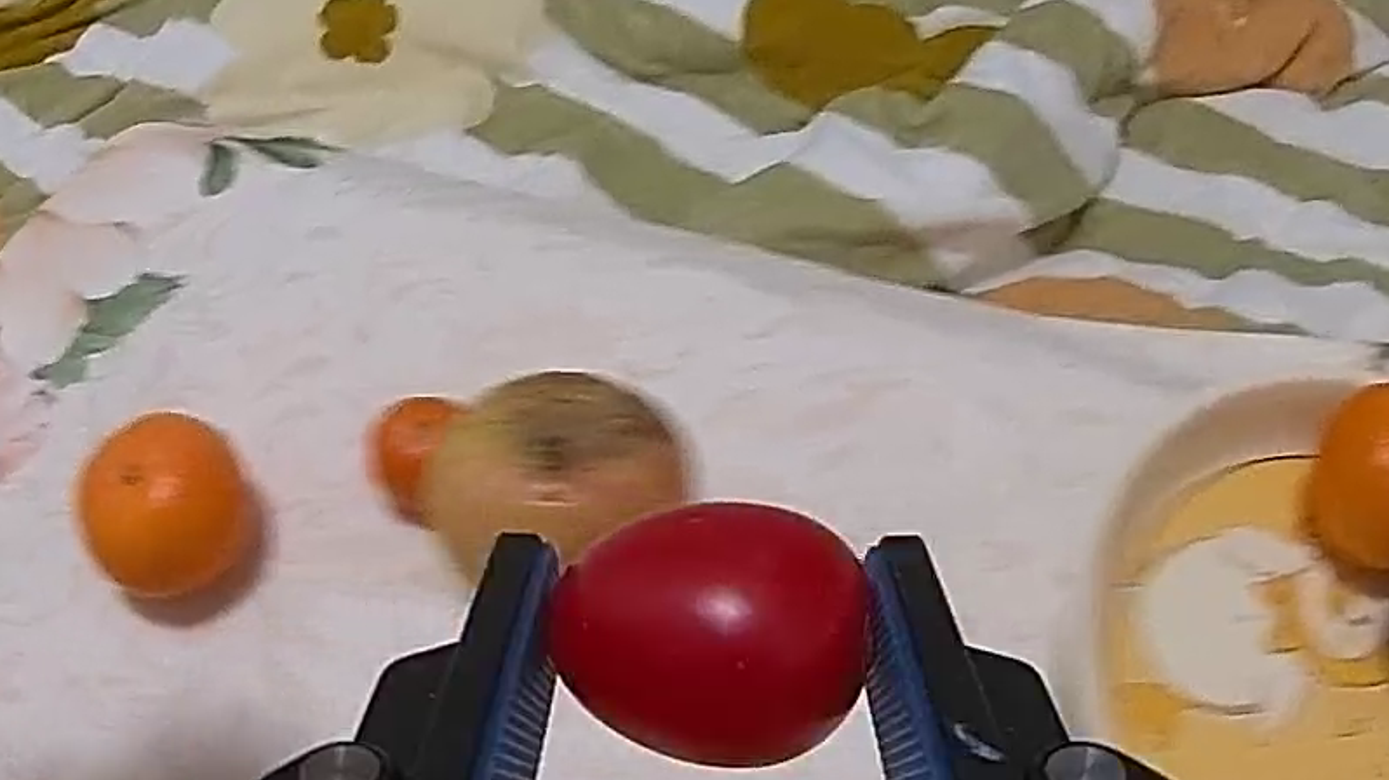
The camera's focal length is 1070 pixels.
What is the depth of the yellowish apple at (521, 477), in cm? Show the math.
Physical size ≈ 7.1 cm
Endpoints: (423, 527), (659, 409)
Apparent size = √((659 − 423)² + (527 − 409)²) = 264 px
Distance = focal length × physical size / apparent size = 1070 × 7.1 / 264 = 28.8 cm
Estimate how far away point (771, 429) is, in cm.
34.8
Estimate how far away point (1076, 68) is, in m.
0.709
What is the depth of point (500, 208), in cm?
42.6
